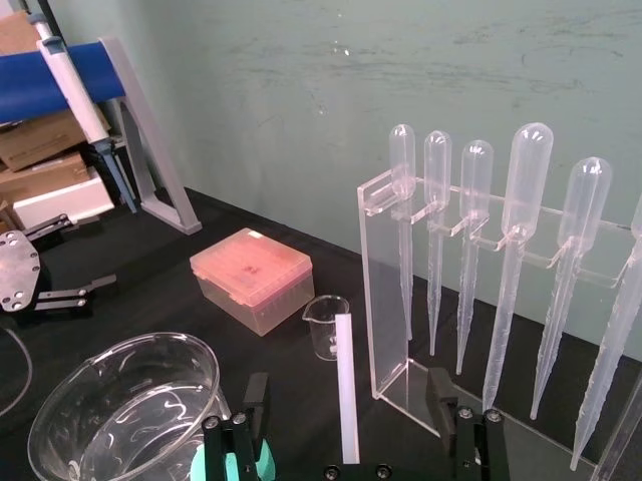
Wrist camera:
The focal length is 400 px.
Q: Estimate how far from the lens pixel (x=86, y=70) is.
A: About 19.6 inches
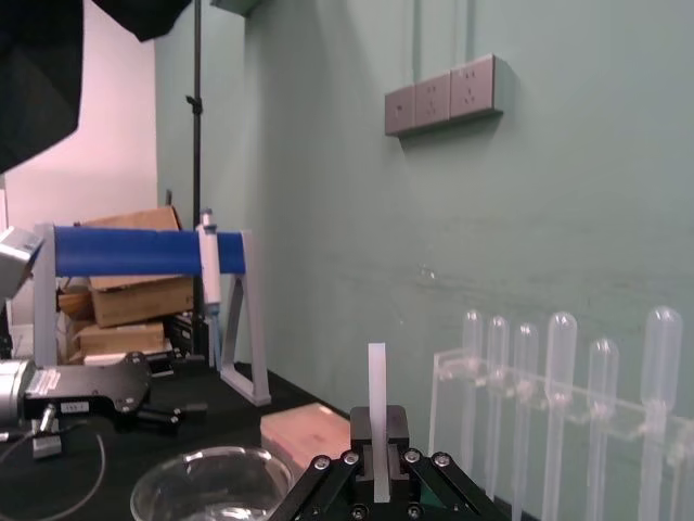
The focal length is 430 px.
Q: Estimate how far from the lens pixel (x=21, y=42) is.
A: About 41.8 inches
